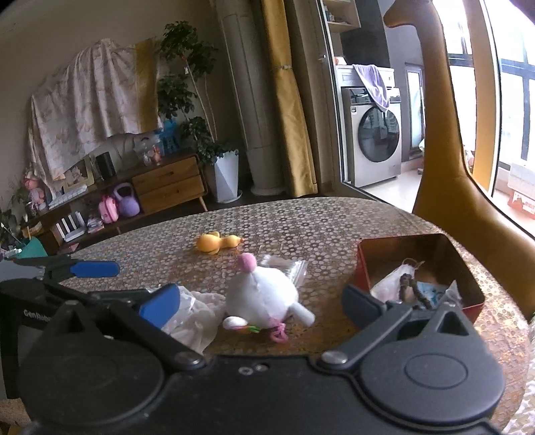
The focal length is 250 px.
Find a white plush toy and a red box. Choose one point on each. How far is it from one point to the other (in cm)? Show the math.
White plush toy: at (262, 296), depth ≈ 31.9 cm
Red box: at (380, 256), depth ≈ 40.4 cm
Difference in the image plane ≈ 21.1 cm
Depth difference = 40.4 − 31.9 = 8.5 cm
Total distance = √(difference in the image plane² + depth difference²) = √(21.1² + 8.5²) = 22.7 cm
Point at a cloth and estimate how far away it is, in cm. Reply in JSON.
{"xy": [368, 73], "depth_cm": 148.9}
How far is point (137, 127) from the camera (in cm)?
161.1
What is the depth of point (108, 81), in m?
1.36
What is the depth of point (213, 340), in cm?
34.7
